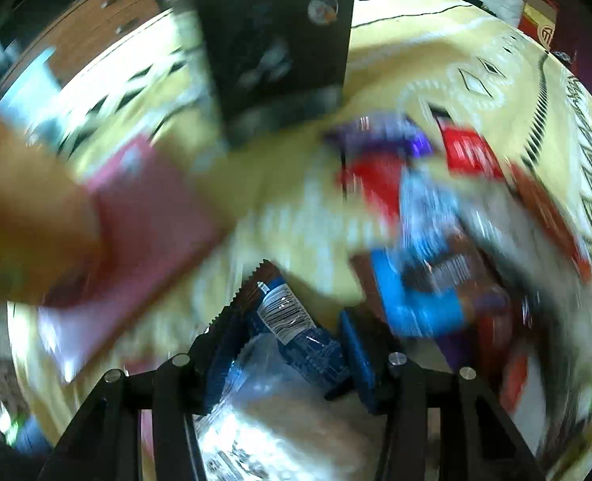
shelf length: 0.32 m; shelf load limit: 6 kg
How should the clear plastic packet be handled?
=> Grip it gently to avoid tearing it.
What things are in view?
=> Wrapped snacks, a clear plastic packet, a flat pink item, a dark box-like object and black gripper fingers on a patterned yellow cloth.
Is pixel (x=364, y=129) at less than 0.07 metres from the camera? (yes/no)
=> No
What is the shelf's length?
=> 0.32 m
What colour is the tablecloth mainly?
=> Pale yellow.
